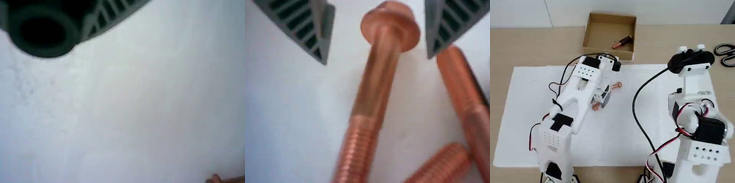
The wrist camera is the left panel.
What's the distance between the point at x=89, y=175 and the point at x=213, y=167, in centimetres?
20.1
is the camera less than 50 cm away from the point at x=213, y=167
yes
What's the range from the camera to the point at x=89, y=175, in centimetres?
26.6
